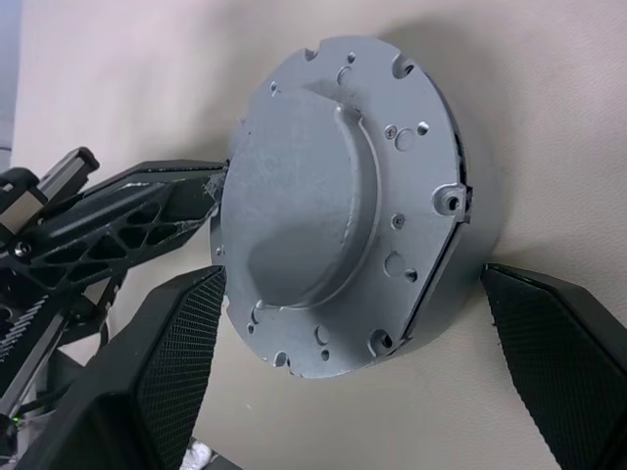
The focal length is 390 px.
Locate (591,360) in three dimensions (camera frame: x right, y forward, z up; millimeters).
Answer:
(46, 62, -20)

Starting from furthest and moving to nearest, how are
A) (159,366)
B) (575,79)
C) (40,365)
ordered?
(40,365) > (575,79) > (159,366)

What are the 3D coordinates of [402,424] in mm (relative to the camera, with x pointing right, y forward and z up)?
(29, 120, -59)

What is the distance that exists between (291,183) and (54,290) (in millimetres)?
96

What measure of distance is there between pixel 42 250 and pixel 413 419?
0.132m

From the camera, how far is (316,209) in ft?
0.305

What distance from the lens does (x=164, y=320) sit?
67 millimetres

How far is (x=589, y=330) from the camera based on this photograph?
0.063m

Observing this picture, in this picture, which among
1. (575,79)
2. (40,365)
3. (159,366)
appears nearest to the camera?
(159,366)

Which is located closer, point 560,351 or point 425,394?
point 560,351

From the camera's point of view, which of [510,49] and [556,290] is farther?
[510,49]

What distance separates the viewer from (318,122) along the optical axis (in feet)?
0.317

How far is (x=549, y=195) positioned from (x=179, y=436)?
0.330ft

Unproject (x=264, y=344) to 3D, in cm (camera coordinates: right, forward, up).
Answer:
(-1.3, 11.4, -3.2)

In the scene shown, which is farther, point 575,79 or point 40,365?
point 40,365

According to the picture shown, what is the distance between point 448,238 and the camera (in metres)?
0.075

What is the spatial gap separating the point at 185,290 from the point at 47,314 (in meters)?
0.090

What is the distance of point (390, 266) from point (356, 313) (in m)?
0.017

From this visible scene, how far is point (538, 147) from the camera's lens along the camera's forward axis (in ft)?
0.326

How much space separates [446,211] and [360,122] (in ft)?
0.110

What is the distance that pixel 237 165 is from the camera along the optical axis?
123 millimetres

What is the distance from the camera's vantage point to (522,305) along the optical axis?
79 millimetres

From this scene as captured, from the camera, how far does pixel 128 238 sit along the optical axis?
12.5cm
